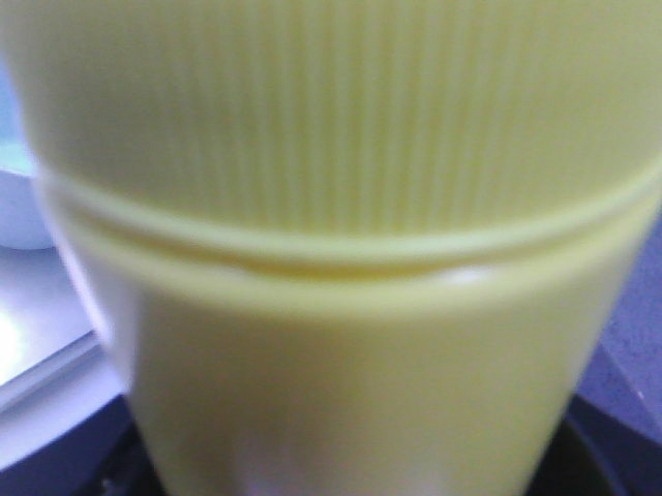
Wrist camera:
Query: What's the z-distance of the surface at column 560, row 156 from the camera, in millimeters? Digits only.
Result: 67
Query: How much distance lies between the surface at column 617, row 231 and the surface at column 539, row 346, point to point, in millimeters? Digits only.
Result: 40
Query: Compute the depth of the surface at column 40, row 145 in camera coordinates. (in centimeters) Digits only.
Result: 6
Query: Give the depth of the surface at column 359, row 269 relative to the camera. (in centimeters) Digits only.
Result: 6
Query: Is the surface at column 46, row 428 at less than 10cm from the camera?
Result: No
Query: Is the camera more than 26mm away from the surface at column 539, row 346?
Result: Yes
